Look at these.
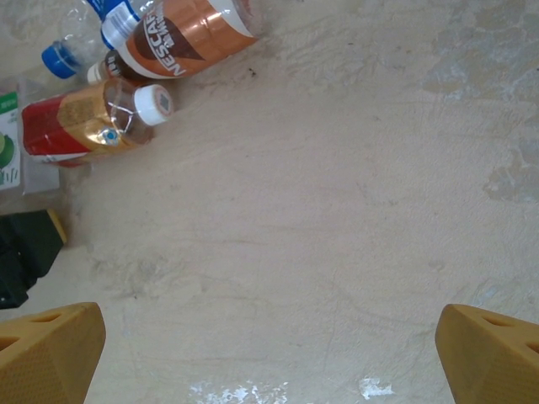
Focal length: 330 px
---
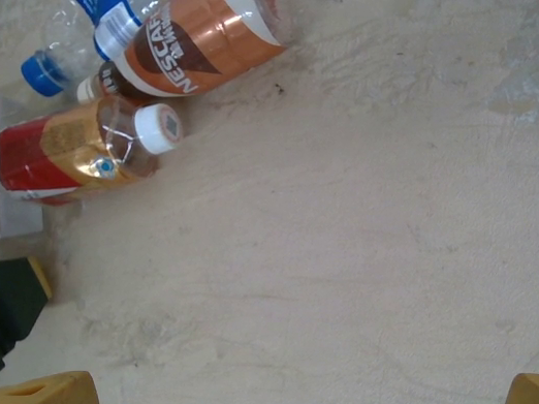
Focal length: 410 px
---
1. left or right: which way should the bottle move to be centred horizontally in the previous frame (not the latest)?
Right
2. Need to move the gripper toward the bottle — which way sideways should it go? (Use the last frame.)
Left
